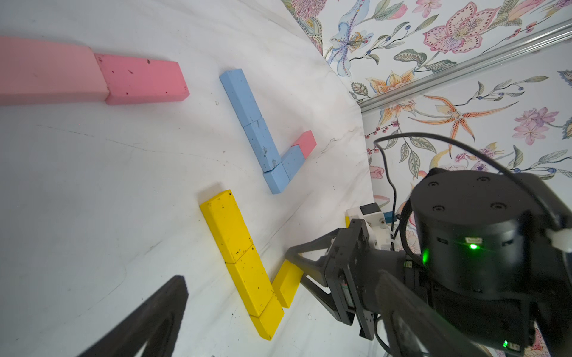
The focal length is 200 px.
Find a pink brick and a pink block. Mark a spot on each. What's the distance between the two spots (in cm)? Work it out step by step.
Pink brick: at (307, 142), depth ~ 34.6 cm
Pink block: at (141, 79), depth ~ 15.3 cm
Gap across the image ~ 15.0 cm
Depth gap = 34.6 - 15.3 = 19.3 cm
Distance = sqrt(gap across the image**2 + depth gap**2) = sqrt(15.0**2 + 19.3**2) = 24.4 cm
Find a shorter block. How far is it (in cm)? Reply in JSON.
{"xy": [267, 322], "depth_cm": 20.7}
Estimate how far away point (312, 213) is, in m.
0.345
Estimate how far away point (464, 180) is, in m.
0.134
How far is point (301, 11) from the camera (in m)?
0.475
